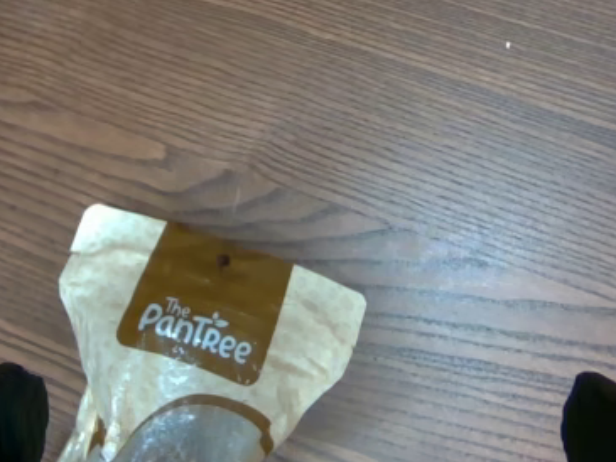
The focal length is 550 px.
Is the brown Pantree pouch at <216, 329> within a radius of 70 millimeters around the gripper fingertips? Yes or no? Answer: No.
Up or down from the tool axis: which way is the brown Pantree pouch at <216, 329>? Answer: Down.
